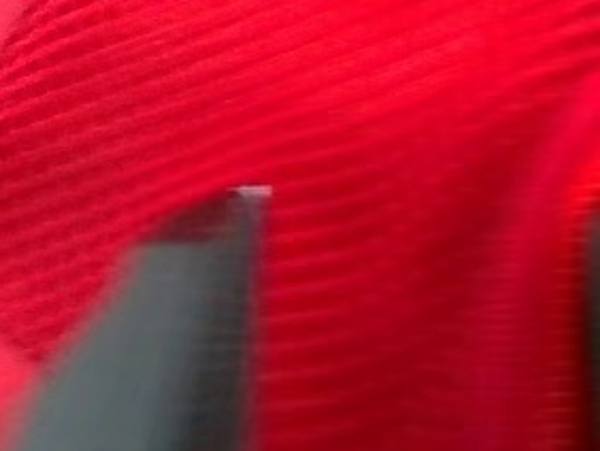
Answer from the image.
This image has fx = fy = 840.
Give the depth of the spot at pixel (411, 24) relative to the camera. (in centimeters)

About 10.8cm

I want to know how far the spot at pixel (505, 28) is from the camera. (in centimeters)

About 10.3cm

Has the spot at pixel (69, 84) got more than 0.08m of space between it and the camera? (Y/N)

Y

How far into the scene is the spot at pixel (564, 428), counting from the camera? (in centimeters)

About 8.4cm

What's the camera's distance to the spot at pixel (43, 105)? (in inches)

About 4.8in

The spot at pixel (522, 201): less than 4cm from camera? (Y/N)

N

